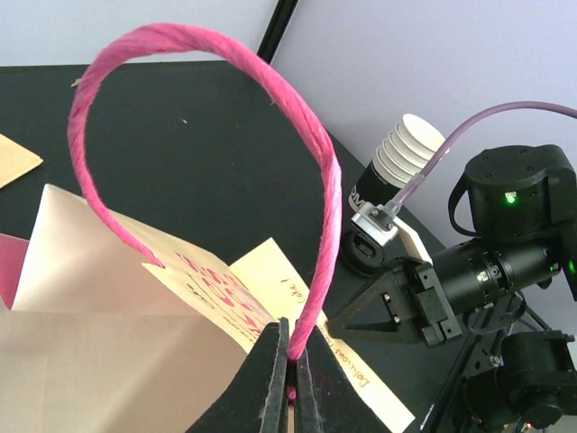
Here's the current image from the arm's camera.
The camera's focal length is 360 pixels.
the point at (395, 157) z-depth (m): 0.545
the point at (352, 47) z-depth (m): 0.740
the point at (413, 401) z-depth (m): 0.444
